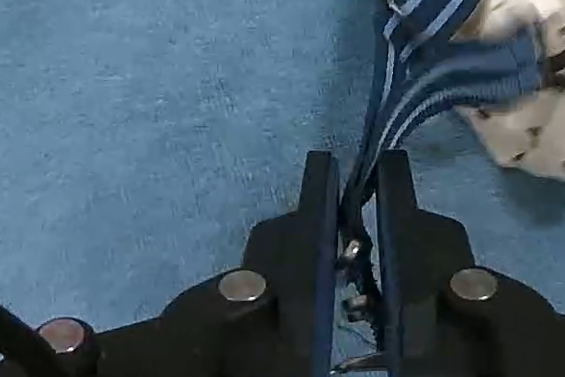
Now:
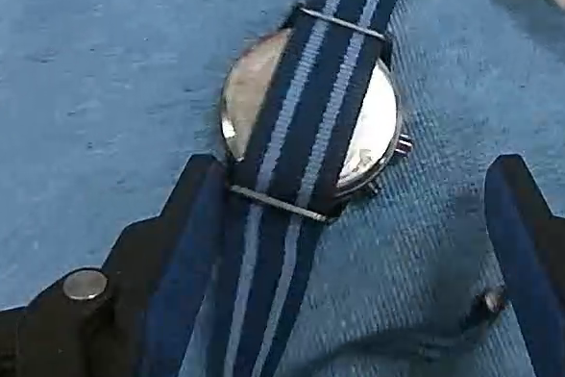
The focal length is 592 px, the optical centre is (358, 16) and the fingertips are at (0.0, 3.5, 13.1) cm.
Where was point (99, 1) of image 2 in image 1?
[11, 111]
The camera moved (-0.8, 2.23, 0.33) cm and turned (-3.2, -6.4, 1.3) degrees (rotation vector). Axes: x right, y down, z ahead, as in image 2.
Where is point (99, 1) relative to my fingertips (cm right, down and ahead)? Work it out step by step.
In image 1: (11, 111)
Lens distortion: too large to triangulate
Depth by eye ≈ 13.8 cm
Right of the camera ≈ -6.5 cm
Down from the camera ≈ -0.4 cm
Offset = (right, down, depth) - fingertips = (-6.5, -0.4, 13.8) - (0.0, 3.5, 13.1) = (-6.5, -3.9, 0.7) cm
Between the fingers? no
